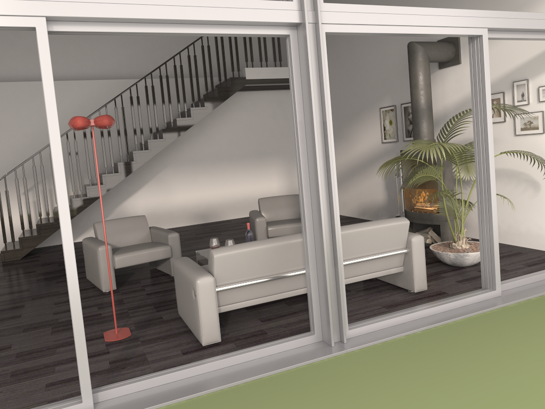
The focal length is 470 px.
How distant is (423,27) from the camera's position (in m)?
3.52

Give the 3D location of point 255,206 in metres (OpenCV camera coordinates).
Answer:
(-0.37, 0.44, 10.29)

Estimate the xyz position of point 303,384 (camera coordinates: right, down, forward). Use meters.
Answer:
(0.19, 1.18, 2.81)

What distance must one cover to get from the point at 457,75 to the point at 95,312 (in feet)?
17.0

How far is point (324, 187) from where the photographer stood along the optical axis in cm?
323

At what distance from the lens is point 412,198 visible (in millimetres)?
6598

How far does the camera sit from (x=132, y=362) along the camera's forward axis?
10.9 ft

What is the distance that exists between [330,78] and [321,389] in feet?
23.5

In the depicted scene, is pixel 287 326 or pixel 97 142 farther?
pixel 97 142

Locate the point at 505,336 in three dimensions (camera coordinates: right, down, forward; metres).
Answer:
(1.59, 1.02, 3.22)

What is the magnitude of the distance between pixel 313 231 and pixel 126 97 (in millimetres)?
6917

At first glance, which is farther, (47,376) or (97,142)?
(97,142)

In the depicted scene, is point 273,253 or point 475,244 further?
point 475,244

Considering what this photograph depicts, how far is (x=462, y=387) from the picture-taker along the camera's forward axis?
262 centimetres

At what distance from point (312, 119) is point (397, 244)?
64.7 inches

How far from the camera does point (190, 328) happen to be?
3705 millimetres

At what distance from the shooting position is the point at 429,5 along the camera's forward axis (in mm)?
6510

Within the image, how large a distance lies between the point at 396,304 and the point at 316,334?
101 cm

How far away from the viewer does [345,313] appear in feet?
11.0

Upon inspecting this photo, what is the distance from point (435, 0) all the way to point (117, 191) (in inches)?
254

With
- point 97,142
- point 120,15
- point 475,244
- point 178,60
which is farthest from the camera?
point 178,60

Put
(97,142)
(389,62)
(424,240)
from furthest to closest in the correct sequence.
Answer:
(97,142) > (389,62) > (424,240)

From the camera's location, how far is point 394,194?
7.69 metres
